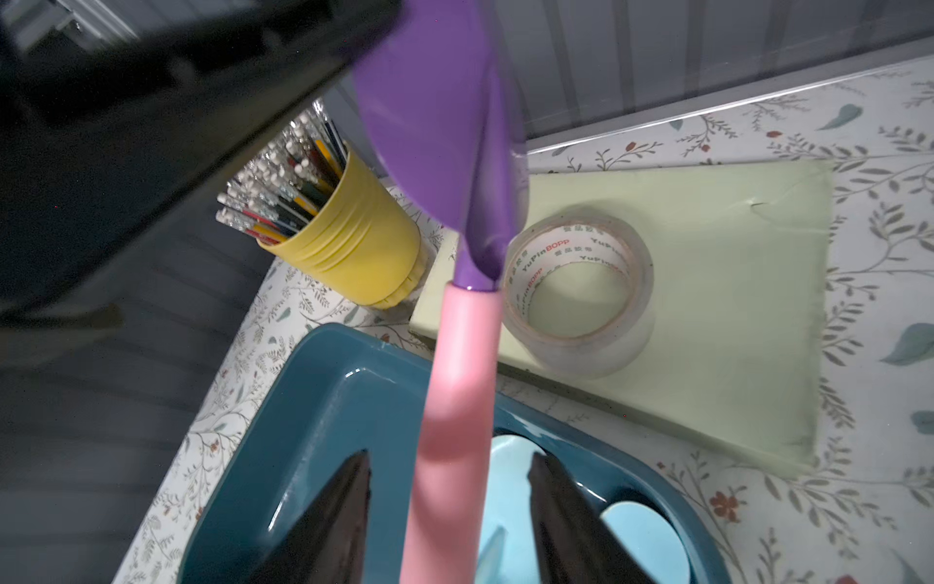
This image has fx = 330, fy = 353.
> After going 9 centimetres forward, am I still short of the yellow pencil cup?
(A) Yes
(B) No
(A)
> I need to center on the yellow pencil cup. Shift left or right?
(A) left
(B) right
(A)
